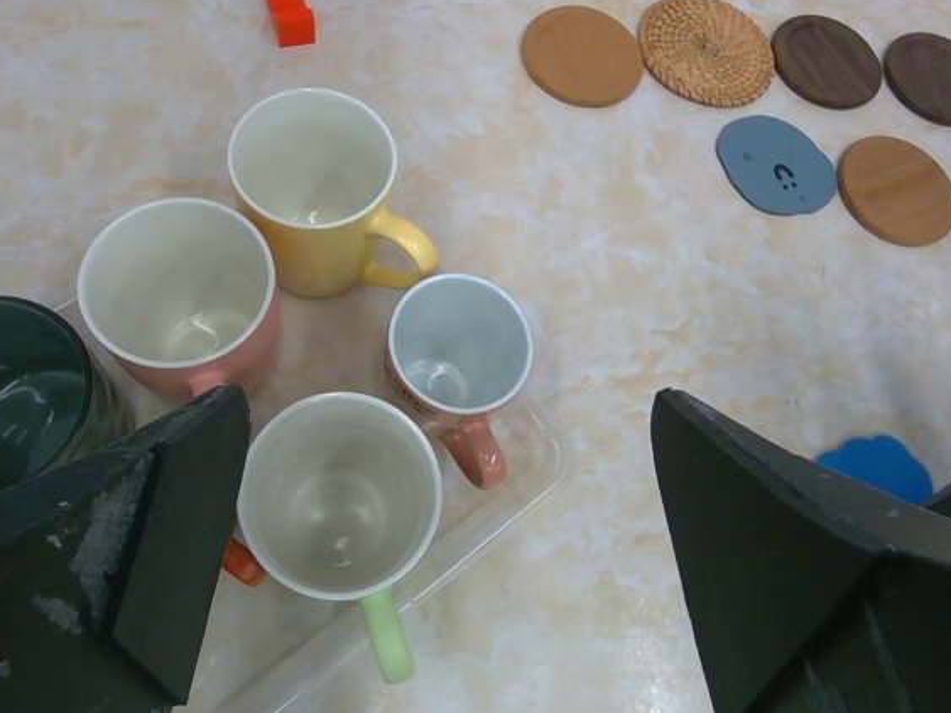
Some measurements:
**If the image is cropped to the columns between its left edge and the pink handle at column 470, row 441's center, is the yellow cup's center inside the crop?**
yes

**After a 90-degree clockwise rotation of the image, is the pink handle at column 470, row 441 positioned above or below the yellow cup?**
below

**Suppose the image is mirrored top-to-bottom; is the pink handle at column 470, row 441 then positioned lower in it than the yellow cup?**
no

